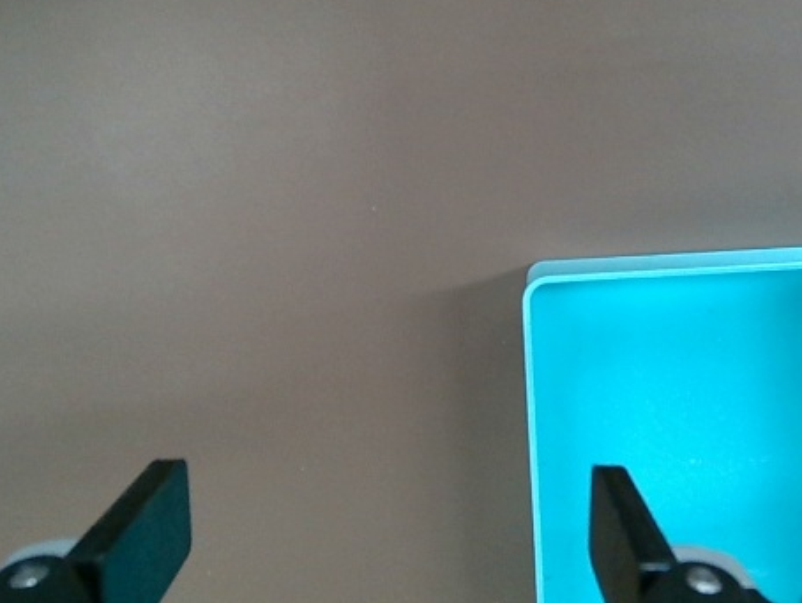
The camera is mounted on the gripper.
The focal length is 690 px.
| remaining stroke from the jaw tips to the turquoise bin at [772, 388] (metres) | 0.301 |
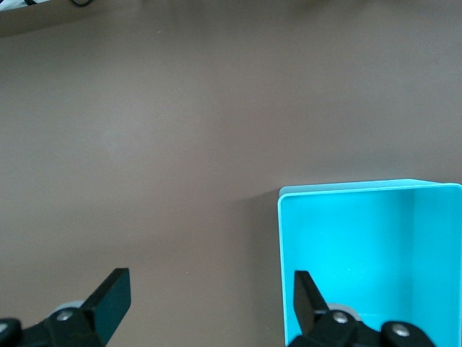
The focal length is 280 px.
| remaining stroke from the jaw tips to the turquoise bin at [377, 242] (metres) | 0.288 |
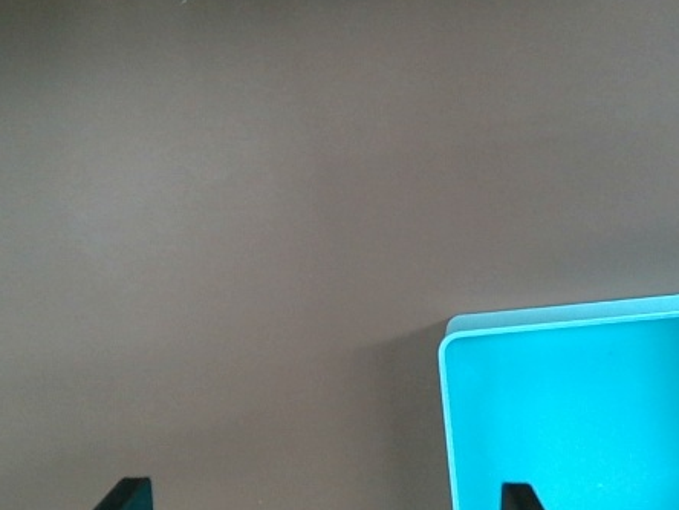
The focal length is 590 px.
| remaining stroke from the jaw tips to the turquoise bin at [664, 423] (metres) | 0.291 |
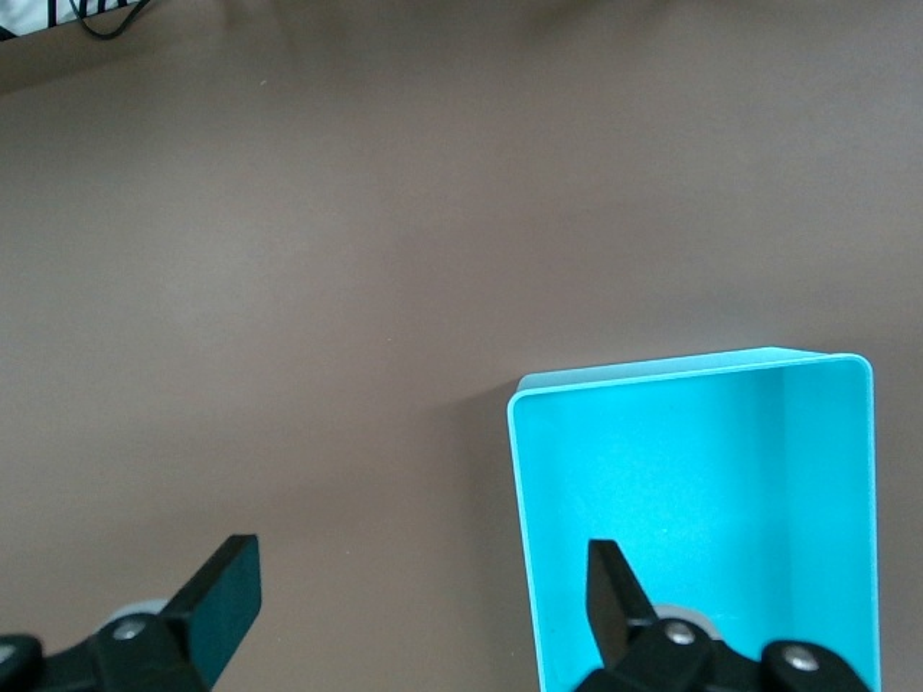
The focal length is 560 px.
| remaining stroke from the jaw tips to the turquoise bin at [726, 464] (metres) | 0.295 |
